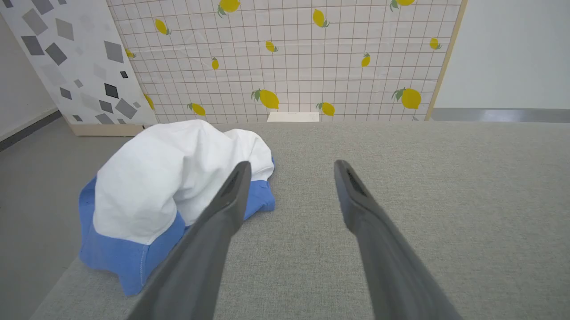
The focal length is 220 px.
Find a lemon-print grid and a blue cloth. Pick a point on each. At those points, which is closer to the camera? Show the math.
Lemon-print grid: pixel (313, 74), depth ≈ 89.6 cm
Blue cloth: pixel (119, 256), depth ≈ 20.1 cm
Compare the depths: 20.1 < 89.6
Closer: blue cloth
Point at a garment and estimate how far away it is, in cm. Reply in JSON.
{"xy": [147, 196], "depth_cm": 19.4}
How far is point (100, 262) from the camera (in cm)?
20.9
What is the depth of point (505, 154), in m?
0.328
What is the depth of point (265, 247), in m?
0.235
